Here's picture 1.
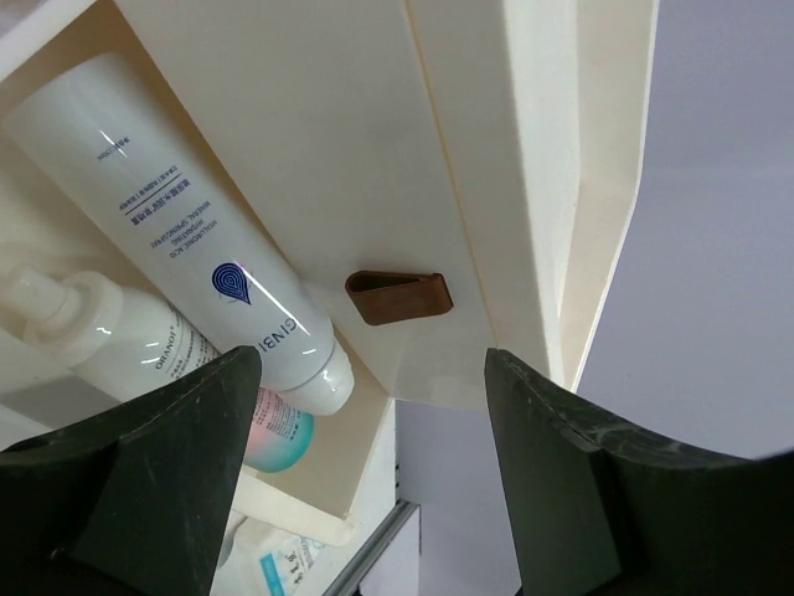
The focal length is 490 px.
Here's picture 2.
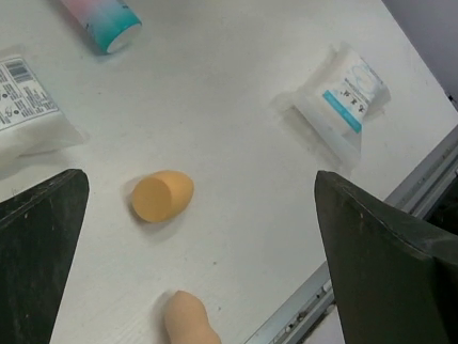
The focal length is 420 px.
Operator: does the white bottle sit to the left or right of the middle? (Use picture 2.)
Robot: left
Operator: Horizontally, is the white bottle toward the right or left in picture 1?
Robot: left
